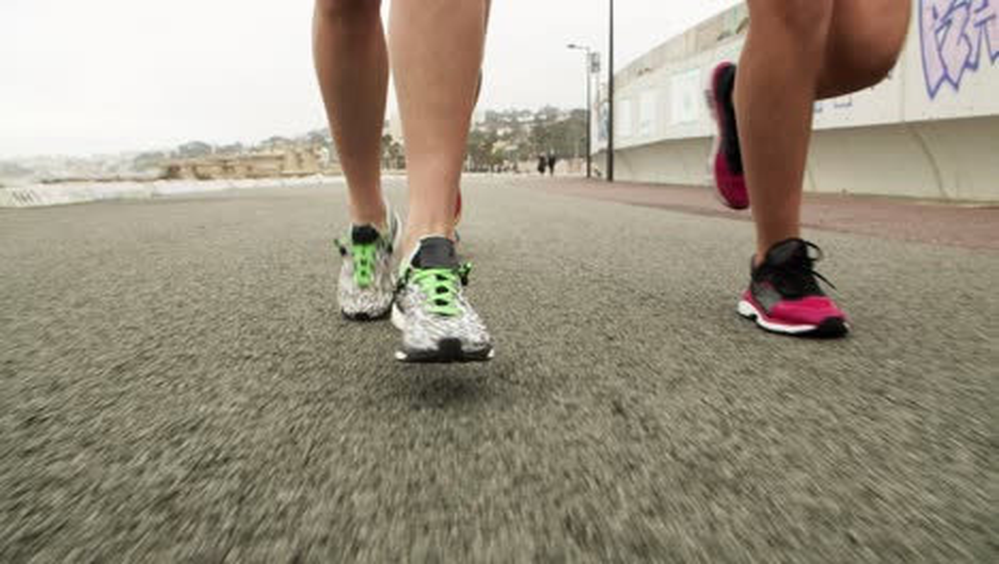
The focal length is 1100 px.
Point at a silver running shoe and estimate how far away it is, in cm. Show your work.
Location: (438, 310)
Edges: (423, 240), (449, 362)
Span in pixels = √((449 − 423)² + (362 − 240)²) = 125 px
Real span ≈ 13.8 cm
Depth = focal length × real span / span in pixels = 1100 × 13.8 / 125 = 121.4 cm
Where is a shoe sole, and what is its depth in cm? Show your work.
Location: (718, 137)
Edges: (711, 73), (724, 206)
Span in pixels = √((724 − 711)² + (206 − 73)²) = 134 px
Real span ≈ 21.1 cm
Depth = focal length × real span / span in pixels = 1100 × 21.1 / 134 = 173.2 cm
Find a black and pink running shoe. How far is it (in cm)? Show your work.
Location: (726, 139)
Edges: (720, 65), (733, 208)
Span in pixels = √((733 − 720)² + (208 − 65)²) = 144 px
Real span ≈ 22.6 cm
Depth = focal length × real span / span in pixels = 1100 × 22.6 / 144 = 172.6 cm
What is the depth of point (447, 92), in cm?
135.4
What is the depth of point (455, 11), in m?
1.341
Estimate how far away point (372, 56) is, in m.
1.614
